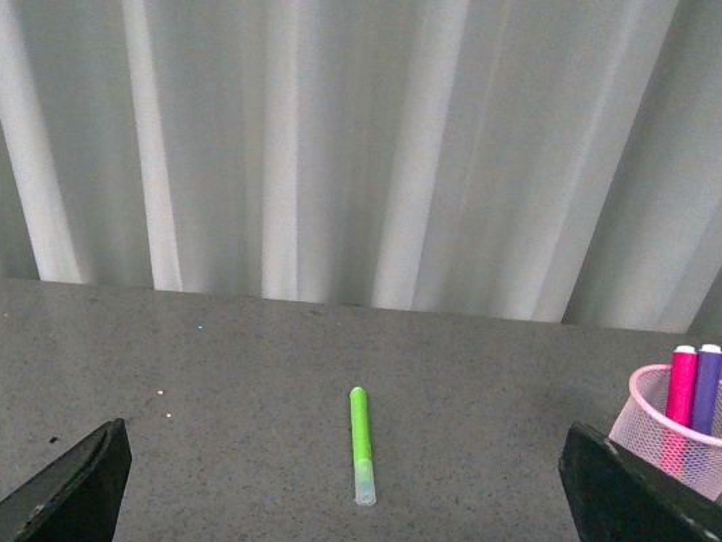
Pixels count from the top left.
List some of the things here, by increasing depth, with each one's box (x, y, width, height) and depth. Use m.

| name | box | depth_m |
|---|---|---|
| pink mesh basket | [609, 364, 113, 136] | 0.400 |
| pink marker | [660, 346, 38, 130] | 0.407 |
| purple marker | [690, 344, 32, 92] | 0.408 |
| green marker | [350, 387, 26, 119] | 0.426 |

